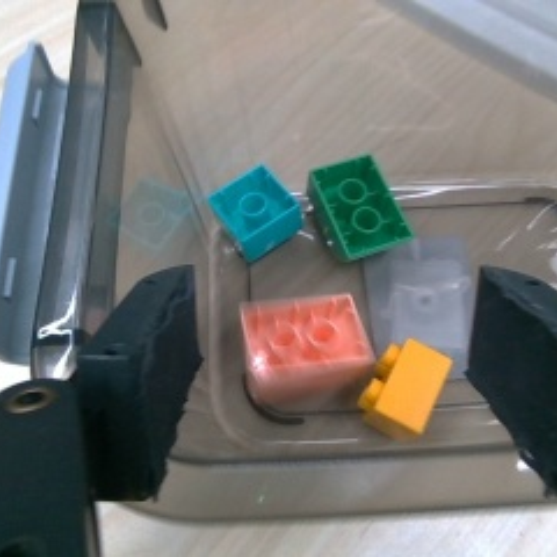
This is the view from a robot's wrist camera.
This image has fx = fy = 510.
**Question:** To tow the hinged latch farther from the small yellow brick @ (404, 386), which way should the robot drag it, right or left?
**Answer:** Left.

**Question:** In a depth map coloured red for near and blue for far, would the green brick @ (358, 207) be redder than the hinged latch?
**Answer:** No.

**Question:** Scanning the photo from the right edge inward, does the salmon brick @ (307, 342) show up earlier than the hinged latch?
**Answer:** Yes.

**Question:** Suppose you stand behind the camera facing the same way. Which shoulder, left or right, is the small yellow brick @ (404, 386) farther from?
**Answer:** Left.

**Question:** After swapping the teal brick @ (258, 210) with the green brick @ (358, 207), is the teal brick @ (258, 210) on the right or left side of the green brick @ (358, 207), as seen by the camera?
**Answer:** Right.

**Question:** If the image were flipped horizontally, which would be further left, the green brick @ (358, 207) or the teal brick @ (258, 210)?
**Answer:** The green brick.

